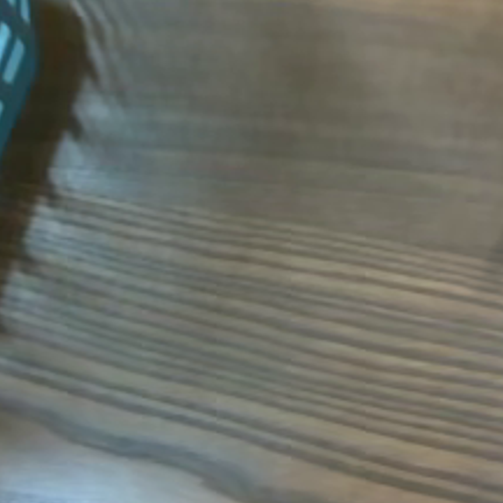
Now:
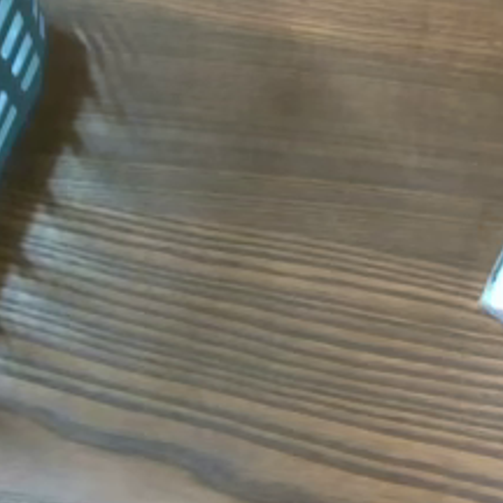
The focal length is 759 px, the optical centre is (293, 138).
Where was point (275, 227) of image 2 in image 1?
[291, 217]
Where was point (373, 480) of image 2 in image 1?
[396, 491]
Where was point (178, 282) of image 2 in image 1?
[186, 279]
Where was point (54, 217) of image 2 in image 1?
[56, 210]
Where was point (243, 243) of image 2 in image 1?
[256, 236]
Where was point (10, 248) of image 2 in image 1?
[12, 243]
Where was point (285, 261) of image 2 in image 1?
[301, 256]
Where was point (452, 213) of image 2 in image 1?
[488, 200]
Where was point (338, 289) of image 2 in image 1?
[359, 286]
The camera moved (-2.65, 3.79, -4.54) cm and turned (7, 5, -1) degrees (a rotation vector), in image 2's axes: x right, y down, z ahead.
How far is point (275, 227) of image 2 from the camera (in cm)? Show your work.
Same point in image 1: (291, 217)
Lens distortion: small
With the camera's turn undone = (291, 217) rotated by (-7, -5, 1) degrees = (222, 312)
Parallax in y = 312 - 227 = 85 px
Pixels from centre = 312 - 138 = 174 px
Depth = (focal length * move down - pixels from centre * move ahead) / parallax = (759 * 3.79 - 174 * (-4.54)) / 85 = (2876.61 - (-789.96)) / 85 = 3666.57 / 85 = 43.1 cm
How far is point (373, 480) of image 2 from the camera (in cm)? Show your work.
Same point in image 1: (396, 491)
Lens distortion: small
With the camera's turn undone = (396, 491) rotated by (-7, -5, 1) degrees = (326, 609)
Parallax in y = 609 - 480 = 129 px
Pixels from centre = 609 - 138 = 471 px
Depth = (focal length * move down - pixels from centre * move ahead) / parallax = (759 * 3.79 - 471 * (-4.54)) / 129 = (2876.61 - (-2138.34)) / 129 = 5014.95 / 129 = 38.9 cm
